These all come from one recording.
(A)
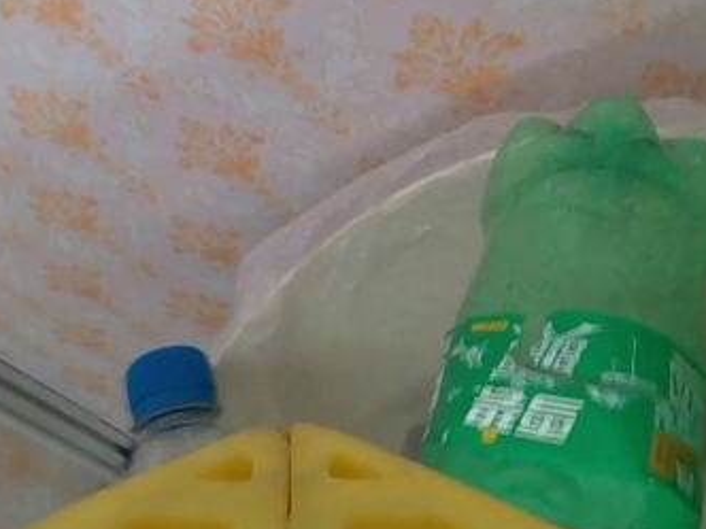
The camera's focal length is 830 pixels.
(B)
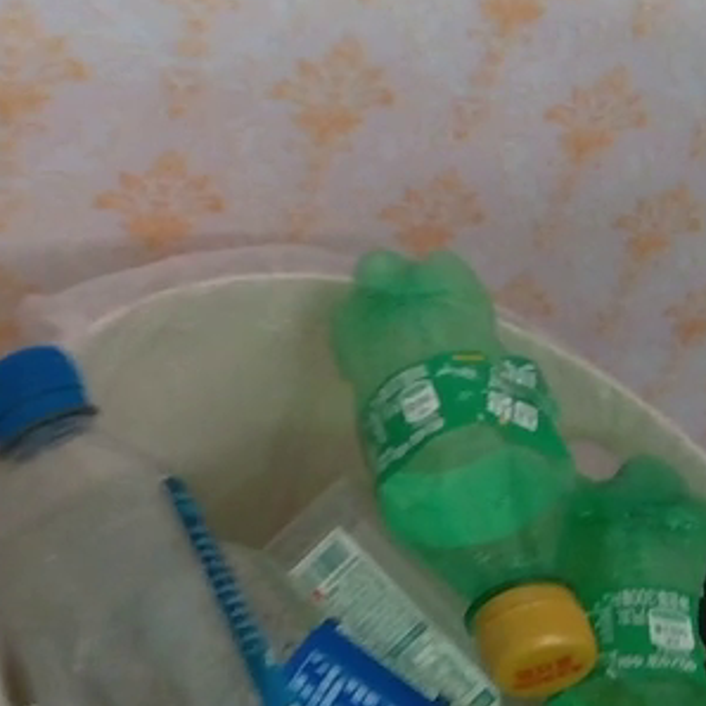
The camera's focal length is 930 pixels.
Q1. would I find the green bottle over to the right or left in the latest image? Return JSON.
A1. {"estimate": "right"}

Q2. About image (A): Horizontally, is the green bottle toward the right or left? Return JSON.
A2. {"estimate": "right"}

